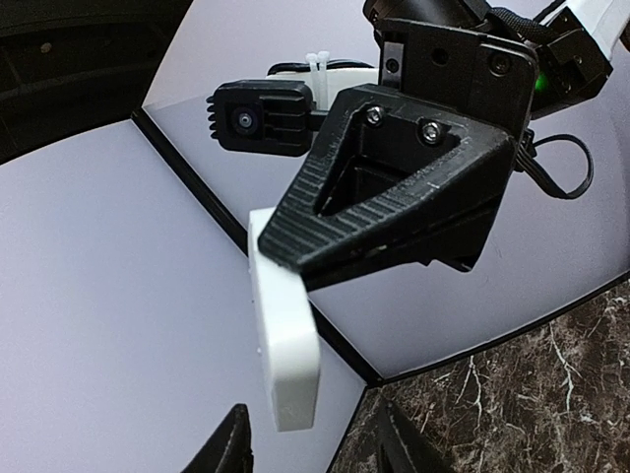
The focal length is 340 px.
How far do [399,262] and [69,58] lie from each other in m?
2.882

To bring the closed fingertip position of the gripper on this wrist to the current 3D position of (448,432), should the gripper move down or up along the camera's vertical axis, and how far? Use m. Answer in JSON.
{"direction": "down", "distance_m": 0.277}

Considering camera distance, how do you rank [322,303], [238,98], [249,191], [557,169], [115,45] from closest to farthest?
1. [238,98]
2. [557,169]
3. [249,191]
4. [322,303]
5. [115,45]

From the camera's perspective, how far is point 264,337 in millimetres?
69

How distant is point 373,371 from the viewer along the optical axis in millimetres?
854

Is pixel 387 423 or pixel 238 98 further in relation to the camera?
pixel 238 98

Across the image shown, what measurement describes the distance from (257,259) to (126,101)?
297.6 cm

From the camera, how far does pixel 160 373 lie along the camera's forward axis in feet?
1.792

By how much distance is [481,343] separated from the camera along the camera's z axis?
0.672 meters

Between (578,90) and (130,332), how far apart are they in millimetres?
686

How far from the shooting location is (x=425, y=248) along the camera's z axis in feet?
0.307

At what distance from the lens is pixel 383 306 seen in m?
0.749

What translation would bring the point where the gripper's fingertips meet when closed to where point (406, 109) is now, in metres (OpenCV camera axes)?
(0.031, -0.096, 0.011)

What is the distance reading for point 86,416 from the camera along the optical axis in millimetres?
417

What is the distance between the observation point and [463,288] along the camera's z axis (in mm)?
632

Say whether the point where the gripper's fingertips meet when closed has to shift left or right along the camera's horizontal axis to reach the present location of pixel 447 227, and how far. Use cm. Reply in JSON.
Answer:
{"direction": "right", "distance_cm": 3.9}

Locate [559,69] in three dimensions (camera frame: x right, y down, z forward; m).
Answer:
(0.148, -0.098, 0.141)

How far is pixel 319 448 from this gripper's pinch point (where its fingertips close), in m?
0.698

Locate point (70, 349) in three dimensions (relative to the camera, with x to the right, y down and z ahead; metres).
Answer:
(-0.403, 0.190, 0.457)

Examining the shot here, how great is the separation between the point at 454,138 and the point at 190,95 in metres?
0.747

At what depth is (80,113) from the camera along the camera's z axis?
2.033 m

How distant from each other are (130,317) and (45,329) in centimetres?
16.7

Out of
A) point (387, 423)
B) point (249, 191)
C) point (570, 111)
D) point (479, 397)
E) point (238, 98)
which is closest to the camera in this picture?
point (387, 423)

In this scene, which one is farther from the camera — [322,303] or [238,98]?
[322,303]

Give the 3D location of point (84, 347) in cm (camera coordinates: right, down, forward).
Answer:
(-38.5, 18.9, 47.7)

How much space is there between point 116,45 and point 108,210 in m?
2.428

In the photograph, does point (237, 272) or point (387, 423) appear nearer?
point (387, 423)
